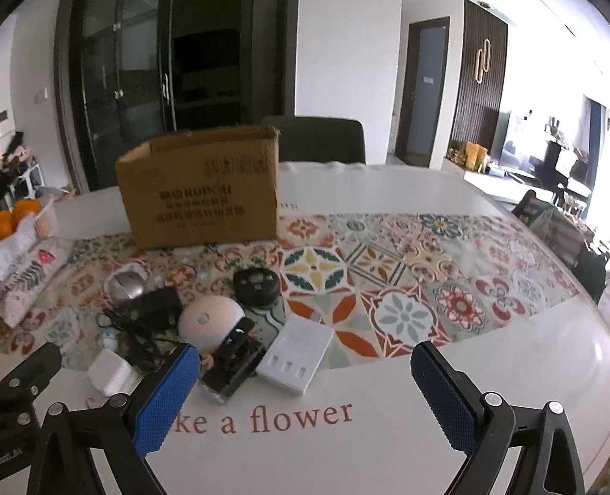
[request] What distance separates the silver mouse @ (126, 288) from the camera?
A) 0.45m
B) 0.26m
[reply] B)
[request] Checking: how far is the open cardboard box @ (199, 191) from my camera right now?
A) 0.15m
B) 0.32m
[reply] B)
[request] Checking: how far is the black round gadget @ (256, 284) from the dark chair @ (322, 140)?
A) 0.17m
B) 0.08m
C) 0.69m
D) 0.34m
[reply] C)
